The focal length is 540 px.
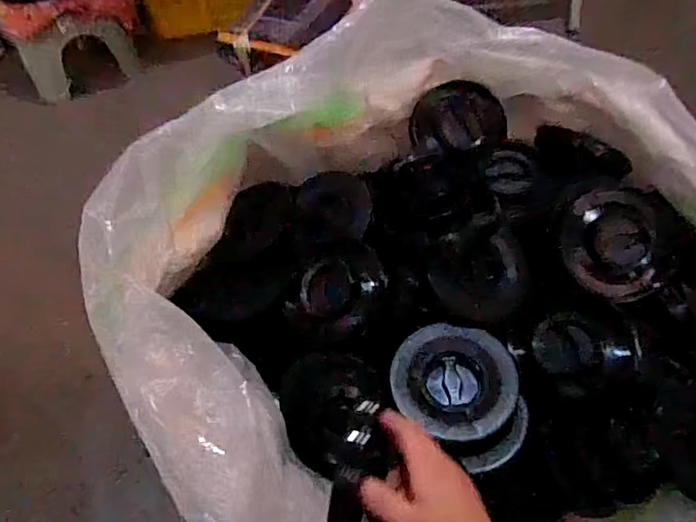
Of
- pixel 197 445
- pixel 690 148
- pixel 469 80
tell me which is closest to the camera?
pixel 197 445

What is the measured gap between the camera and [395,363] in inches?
23.12

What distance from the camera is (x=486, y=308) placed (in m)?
0.61

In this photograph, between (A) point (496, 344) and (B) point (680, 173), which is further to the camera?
(B) point (680, 173)

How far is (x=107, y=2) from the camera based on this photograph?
166.8 centimetres

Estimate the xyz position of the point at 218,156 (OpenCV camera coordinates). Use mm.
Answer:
(-137, -110, 571)

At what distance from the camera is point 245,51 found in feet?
4.99

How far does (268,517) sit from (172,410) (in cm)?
11.7

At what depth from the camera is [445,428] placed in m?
0.55

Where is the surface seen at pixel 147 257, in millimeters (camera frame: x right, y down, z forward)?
(-167, -3, 450)

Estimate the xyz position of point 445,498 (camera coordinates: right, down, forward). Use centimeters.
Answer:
(7.6, 18.5, 42.2)

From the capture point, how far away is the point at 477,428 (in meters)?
0.54

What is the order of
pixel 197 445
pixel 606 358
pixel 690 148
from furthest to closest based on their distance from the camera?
pixel 690 148
pixel 606 358
pixel 197 445

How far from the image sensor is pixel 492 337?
0.59 meters

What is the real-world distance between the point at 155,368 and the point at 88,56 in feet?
5.44

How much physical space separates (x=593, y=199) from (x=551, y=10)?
187.7 centimetres

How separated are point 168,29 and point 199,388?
1836 millimetres

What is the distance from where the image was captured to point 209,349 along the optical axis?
1.385ft

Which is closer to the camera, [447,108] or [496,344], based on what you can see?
[496,344]

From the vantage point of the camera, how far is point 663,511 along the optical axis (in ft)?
1.75

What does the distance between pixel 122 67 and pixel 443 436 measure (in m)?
1.75

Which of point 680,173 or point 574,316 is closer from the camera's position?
point 574,316

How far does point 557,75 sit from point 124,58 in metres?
1.57
